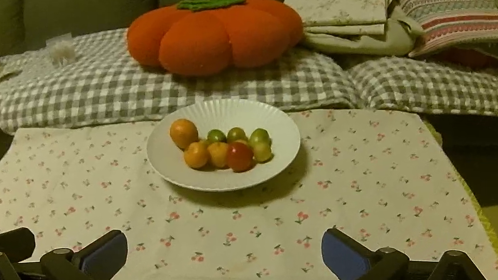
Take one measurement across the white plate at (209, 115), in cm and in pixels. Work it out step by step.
Real size: about 21.1 cm
Edge pixels: (146, 148), (299, 142)
Size in pixels = sqrt((299 - 146)^2 + (148 - 142)^2) = 153 px
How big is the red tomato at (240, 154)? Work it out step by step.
Real size: about 3.8 cm
Edge pixels: (240, 142), (240, 171)
Size in pixels = 171 - 142 = 29 px
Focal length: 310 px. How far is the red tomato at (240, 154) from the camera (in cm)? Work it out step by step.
Distance from the camera = focal length * real size / size in pixels = 310 * 3.8 / 29 = 40.6 cm
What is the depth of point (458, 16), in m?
0.503
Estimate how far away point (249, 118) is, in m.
0.488
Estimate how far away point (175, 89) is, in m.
0.553
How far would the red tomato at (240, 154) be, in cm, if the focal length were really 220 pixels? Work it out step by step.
Distance from the camera = focal length * real size / size in pixels = 220 * 3.8 / 29 = 28.8 cm
